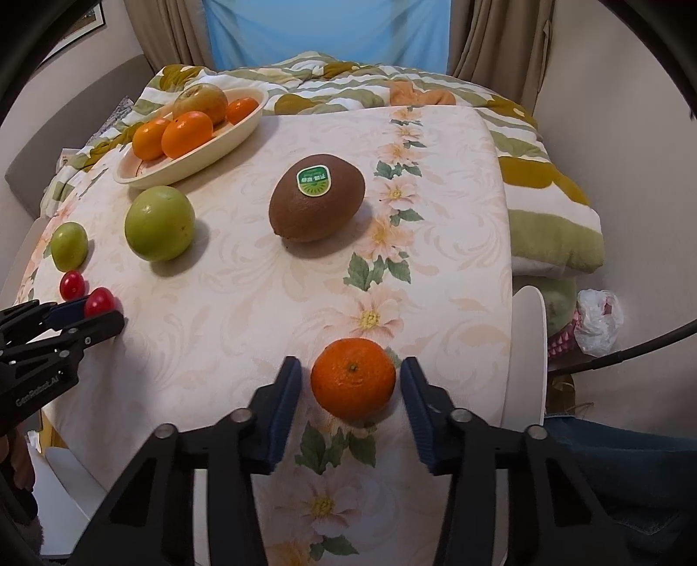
(1) How far away from the viewer does the small orange mandarin near (353, 378) sit? Give it in cm. Roughly is fine.
Solution: ~10 cm
(2) The spot at (370, 511) farther than the spot at (529, 432) by? Give it in cm. Roughly is fine.
Solution: ~3 cm
(3) i need the depth for the spot at (465, 261)
Give it in cm. Roughly is fine.
Solution: ~15 cm
(4) If I'm looking through this camera, how far away is the spot at (319, 347)? Give it in cm. Roughly is fine.
Solution: ~13 cm
(5) How far is the spot at (432, 407) from me, looking through this camera? Give it in cm. Roughly is fine.
Solution: ~8 cm
